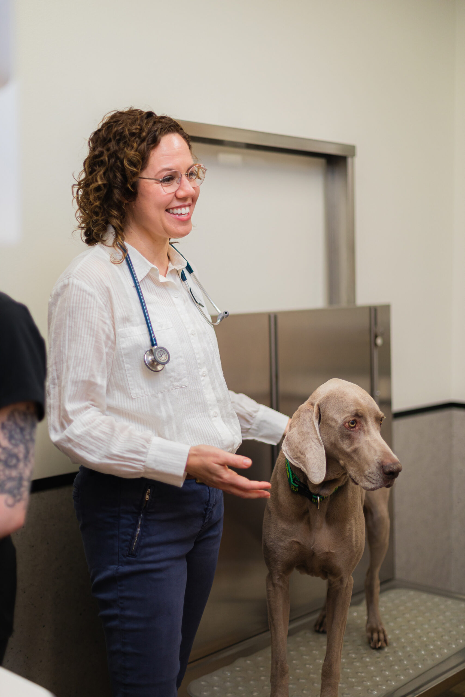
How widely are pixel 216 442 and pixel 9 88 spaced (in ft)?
4.05

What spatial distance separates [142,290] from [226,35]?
1399 millimetres

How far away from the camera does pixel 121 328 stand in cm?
143

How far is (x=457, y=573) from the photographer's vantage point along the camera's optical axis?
3.53 m

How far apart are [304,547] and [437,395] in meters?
1.95

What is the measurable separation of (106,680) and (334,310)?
167 centimetres

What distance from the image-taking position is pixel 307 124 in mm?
2723

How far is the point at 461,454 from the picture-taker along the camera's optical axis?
3490 mm

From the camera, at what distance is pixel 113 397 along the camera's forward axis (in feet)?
4.64

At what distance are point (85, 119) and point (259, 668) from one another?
196 centimetres

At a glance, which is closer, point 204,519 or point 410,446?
point 204,519

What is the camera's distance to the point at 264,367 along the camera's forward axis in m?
2.38

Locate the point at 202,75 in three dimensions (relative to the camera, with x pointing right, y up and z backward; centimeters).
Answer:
(-11, 103, -232)

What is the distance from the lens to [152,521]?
4.73 feet

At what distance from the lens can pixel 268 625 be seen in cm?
219

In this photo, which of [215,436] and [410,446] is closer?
[215,436]

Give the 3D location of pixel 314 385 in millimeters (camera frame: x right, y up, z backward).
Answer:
(343, -156, -2574)

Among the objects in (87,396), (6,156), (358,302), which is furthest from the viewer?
(358,302)

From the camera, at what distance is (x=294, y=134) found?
105 inches

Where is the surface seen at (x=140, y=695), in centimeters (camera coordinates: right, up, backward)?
(-22, -82, -144)

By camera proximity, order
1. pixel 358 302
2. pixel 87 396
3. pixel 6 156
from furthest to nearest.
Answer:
1. pixel 358 302
2. pixel 6 156
3. pixel 87 396

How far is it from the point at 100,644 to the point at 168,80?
2.02 meters

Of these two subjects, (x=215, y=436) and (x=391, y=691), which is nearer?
(x=215, y=436)
